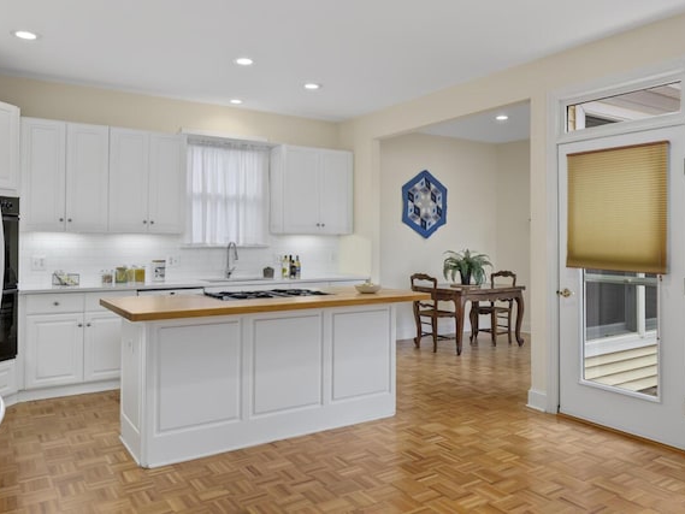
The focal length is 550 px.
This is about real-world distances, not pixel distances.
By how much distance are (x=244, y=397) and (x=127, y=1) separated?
261 cm

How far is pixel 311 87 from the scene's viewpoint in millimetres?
5305

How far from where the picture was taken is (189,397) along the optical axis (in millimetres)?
3270

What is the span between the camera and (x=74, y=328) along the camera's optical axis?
4635mm

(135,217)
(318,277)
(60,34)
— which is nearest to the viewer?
(60,34)

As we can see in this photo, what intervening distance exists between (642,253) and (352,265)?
3.58 metres

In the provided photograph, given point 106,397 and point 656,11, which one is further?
point 106,397

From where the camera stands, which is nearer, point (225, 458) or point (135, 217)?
point (225, 458)

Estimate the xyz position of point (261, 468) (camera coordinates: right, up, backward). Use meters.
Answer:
(-0.46, -1.22, -3.14)

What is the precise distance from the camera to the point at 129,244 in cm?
542

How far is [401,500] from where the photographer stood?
9.06 feet

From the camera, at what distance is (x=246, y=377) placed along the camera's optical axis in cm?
348

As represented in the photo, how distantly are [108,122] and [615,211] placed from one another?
14.9 ft

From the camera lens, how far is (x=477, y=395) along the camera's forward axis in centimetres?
474

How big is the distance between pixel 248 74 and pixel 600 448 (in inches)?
158

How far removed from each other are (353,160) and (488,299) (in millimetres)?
2378

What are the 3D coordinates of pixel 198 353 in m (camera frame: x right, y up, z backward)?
(-0.87, -0.58, -3.29)

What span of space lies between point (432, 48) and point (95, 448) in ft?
12.2

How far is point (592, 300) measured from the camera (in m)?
4.06

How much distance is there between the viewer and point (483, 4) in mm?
3498

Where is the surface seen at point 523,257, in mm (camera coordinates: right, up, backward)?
(2625, -1, -8019)

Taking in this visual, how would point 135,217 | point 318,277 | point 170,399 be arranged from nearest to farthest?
point 170,399, point 135,217, point 318,277

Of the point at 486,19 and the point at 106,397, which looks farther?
the point at 106,397
